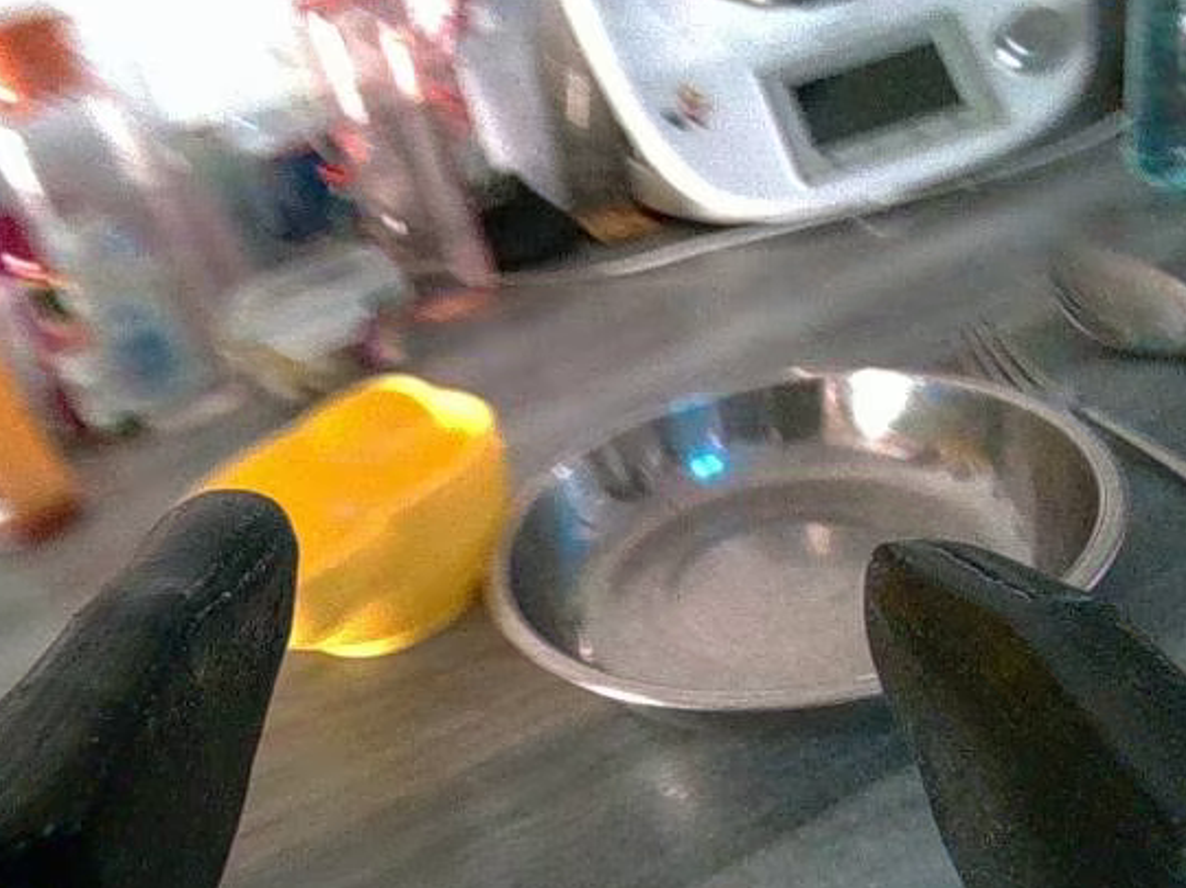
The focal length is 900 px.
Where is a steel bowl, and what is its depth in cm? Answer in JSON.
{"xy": [678, 568], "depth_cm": 27.6}
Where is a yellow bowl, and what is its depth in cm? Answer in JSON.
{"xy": [375, 540], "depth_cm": 24.4}
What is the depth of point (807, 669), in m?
0.228
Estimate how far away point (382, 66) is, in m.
0.580
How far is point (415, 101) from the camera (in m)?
0.600
